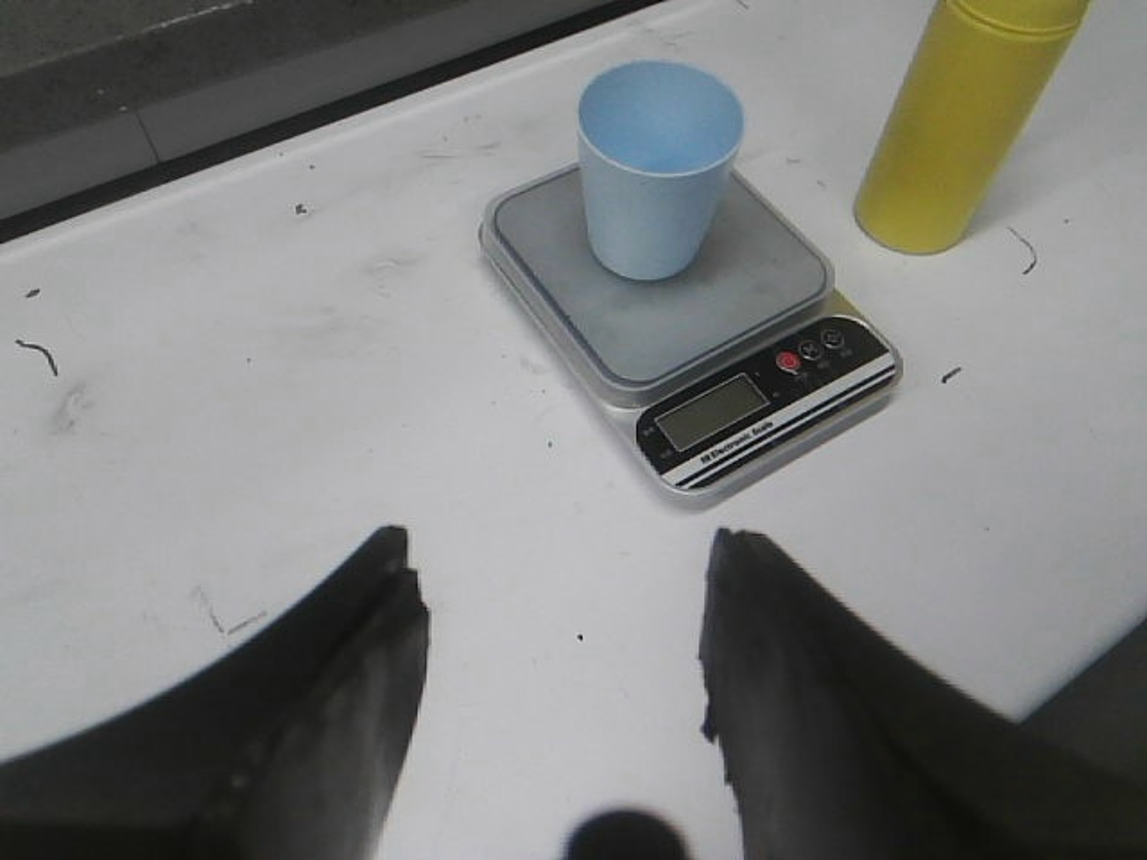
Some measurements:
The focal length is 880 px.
est. length of the cup: 10.0 cm
width (the cup): 6.6 cm
camera-to-cup distance: 42.2 cm
